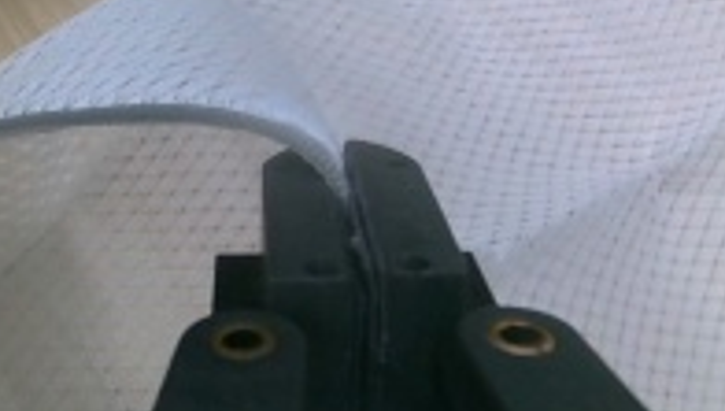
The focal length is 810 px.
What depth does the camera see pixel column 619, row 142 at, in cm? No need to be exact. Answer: 28 centimeters.
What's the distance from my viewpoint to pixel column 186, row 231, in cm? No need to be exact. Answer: 21 centimeters.
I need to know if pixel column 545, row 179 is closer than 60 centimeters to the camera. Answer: Yep.
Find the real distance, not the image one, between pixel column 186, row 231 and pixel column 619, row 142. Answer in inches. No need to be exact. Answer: 6 inches.
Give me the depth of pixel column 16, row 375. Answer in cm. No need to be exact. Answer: 20 centimeters.
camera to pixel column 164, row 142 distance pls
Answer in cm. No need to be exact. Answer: 21 centimeters.
